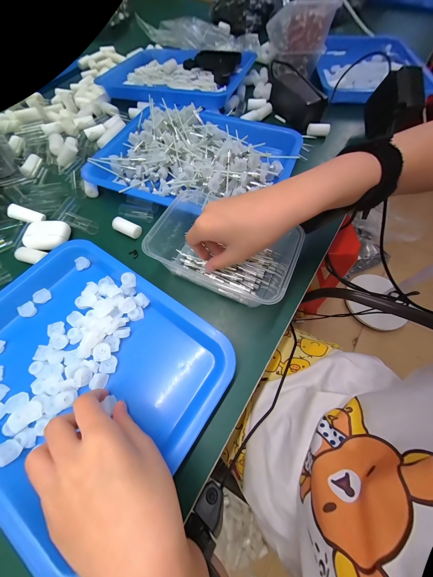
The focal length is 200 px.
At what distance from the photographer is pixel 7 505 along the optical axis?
0.165m

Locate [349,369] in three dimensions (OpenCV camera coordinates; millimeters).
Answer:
(248, 151, 375)

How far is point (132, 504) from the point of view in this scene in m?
0.128

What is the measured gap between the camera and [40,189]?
0.360m

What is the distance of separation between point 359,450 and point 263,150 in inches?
20.04

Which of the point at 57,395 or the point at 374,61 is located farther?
the point at 374,61

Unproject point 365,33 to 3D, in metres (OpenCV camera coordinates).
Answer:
(0.446, -0.761, 0.601)

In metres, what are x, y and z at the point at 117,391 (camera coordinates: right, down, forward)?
(-0.106, 0.111, 0.217)

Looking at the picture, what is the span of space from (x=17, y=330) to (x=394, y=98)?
26.83 inches

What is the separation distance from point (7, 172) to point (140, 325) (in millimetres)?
378

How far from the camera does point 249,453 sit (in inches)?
14.30

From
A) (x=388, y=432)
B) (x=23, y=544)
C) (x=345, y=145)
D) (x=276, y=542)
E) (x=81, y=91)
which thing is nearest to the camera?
(x=23, y=544)

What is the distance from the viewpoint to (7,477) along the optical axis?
0.176 metres

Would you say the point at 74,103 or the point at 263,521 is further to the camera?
the point at 74,103

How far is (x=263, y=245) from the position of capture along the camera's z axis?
193mm

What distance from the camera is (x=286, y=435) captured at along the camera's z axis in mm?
355

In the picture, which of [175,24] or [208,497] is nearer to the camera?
[208,497]

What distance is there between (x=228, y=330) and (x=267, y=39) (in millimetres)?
778

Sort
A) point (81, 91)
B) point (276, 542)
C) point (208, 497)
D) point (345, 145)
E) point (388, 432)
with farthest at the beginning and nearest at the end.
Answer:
point (81, 91) > point (345, 145) > point (276, 542) > point (388, 432) > point (208, 497)

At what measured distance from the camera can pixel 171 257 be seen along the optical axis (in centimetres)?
28.9

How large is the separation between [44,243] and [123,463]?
0.302 metres

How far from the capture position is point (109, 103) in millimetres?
453

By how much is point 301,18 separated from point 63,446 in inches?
31.89
